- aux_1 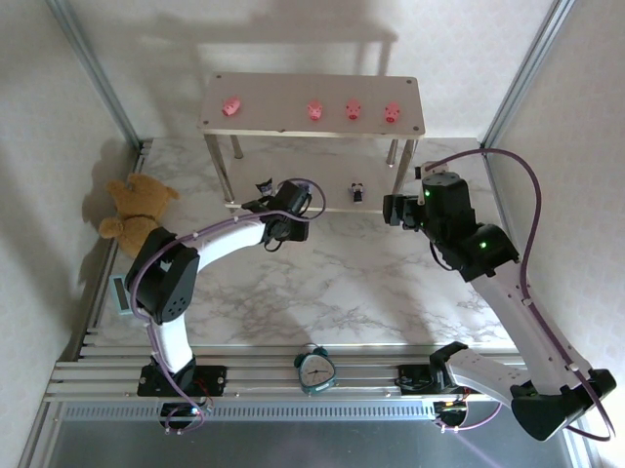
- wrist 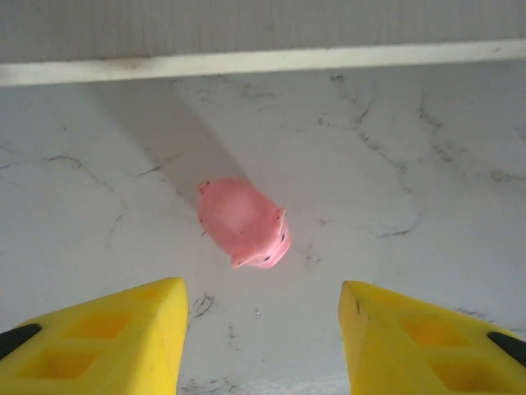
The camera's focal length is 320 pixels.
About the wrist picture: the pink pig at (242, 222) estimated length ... 4.8 cm
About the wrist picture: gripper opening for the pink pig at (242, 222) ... 3.1 cm
